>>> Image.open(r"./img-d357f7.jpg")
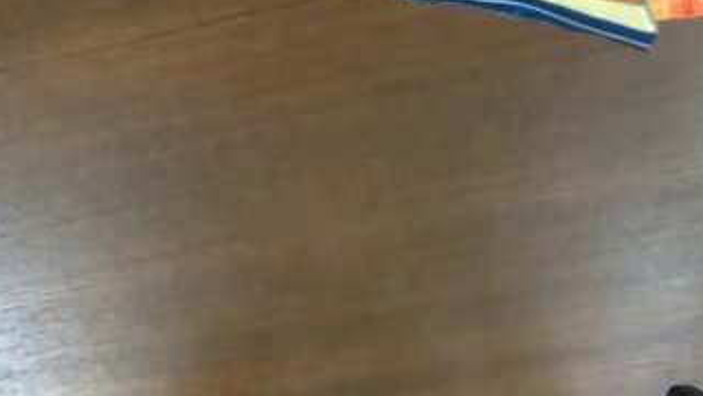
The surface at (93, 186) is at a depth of 31.5 centimeters.
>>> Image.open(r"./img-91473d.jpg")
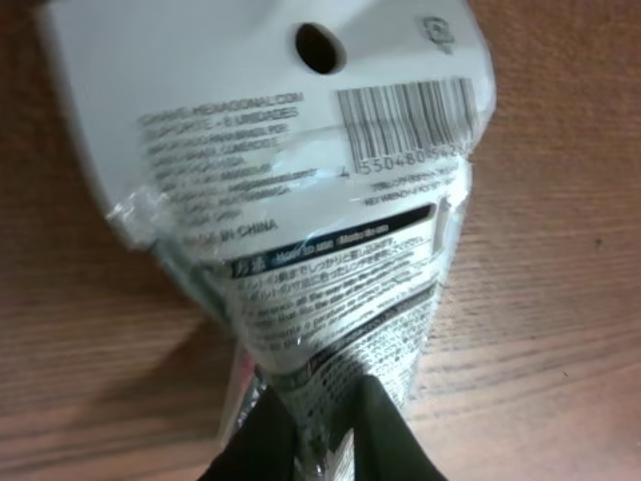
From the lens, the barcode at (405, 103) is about 9.0 centimeters away.
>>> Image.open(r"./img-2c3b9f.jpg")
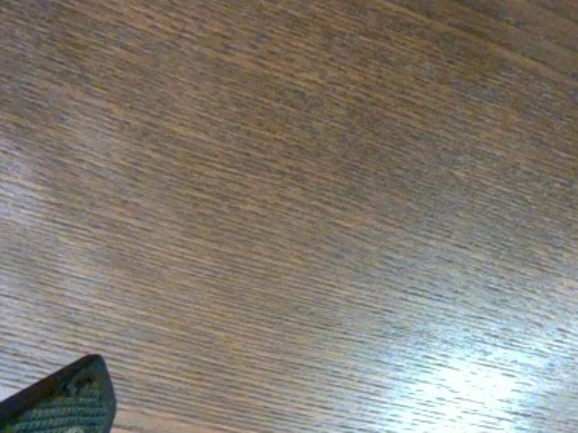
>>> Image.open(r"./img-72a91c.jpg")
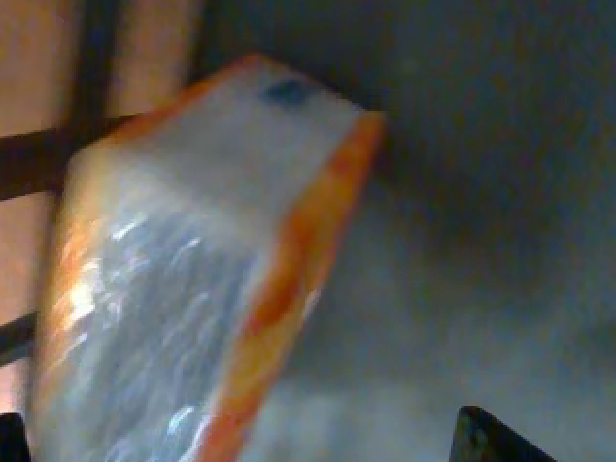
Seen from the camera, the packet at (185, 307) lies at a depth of 7.1 centimeters.
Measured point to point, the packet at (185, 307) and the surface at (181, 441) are 2.0 centimeters apart.
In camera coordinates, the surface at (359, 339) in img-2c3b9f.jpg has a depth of 15.4 centimeters.
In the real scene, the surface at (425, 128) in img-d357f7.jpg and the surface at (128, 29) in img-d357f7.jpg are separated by 13.0 centimeters, point to point.
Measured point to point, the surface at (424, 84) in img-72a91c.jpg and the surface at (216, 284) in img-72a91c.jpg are 5.0 centimeters apart.
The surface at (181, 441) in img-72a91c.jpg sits 7.9 centimeters from the camera.
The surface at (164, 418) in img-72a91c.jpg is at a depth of 7.8 centimeters.
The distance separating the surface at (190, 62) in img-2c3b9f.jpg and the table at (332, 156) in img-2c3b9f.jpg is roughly 4.3 centimeters.
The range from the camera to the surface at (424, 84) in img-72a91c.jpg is 9.9 centimeters.
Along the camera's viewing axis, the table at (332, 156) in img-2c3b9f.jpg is 13.4 centimeters out.
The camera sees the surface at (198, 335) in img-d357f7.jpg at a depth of 34.7 centimeters.
